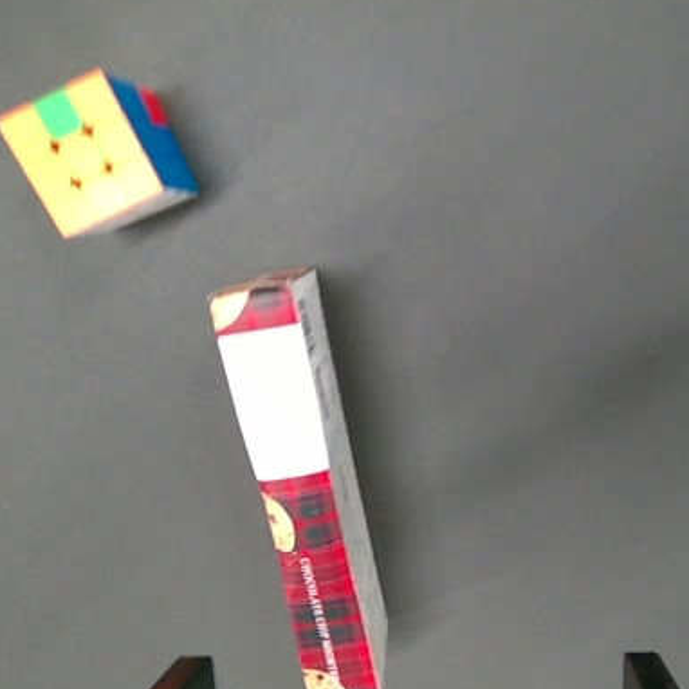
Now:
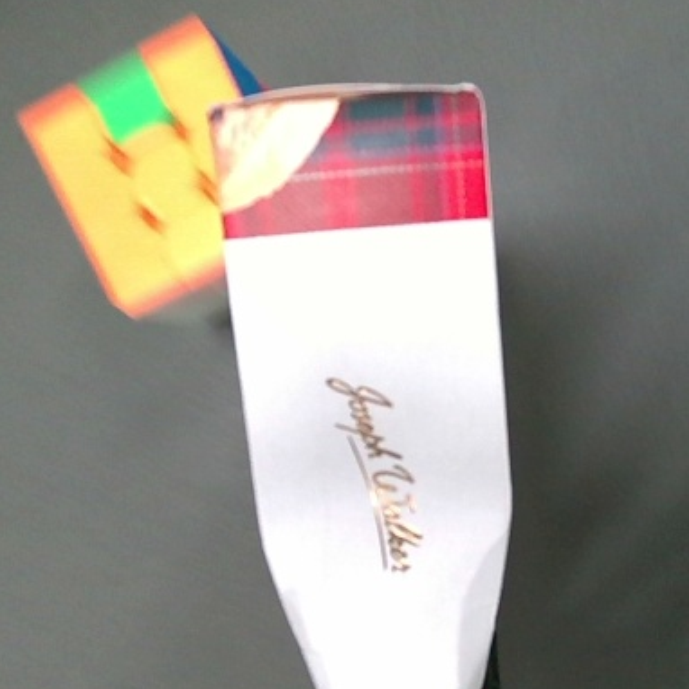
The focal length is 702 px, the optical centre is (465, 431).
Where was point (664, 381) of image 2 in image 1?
[380, 293]
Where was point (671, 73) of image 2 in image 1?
[381, 120]
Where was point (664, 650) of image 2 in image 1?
[384, 437]
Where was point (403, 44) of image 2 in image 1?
[226, 90]
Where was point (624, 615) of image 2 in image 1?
[362, 419]
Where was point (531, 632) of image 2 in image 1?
hidden
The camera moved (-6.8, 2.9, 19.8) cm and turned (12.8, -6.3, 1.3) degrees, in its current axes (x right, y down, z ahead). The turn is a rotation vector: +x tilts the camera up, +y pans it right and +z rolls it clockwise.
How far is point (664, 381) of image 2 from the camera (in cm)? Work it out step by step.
In image 1: (380, 293)
Lens distortion: small
Corrected for the turn = (380, 293) rotated by (-12.8, 6.3, -1.3) degrees = (457, 453)
Disparity in x = 457 - 664 = -207 px
Pixels from centre = 457 - 465 = -8 px
Depth = (focal length * move right - pixels from centre * move ahead) / disparity = (702 * (-6.8) - (-8) * 19.8) / (-207) = (-4773.6 - (-158.4)) / (-207) = -4615.2 / (-207) = 22.3 cm
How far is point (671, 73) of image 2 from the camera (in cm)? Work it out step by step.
In image 1: (381, 120)
Lens distortion: small
Corrected for the turn = (381, 120) rotated by (-12.8, 6.3, -1.3) degrees = (457, 296)
Disparity in y = 296 - 73 = 223 px
Pixels from centre = 296 - 431 = -135 px
Depth = (focal length * move down - pixels from centre * move ahead) / disparity = (702 * 2.9 - (-135) * 19.8) / 223 = (2035.8 - (-2673)) / 223 = 4708.8 / 223 = 21.1 cm
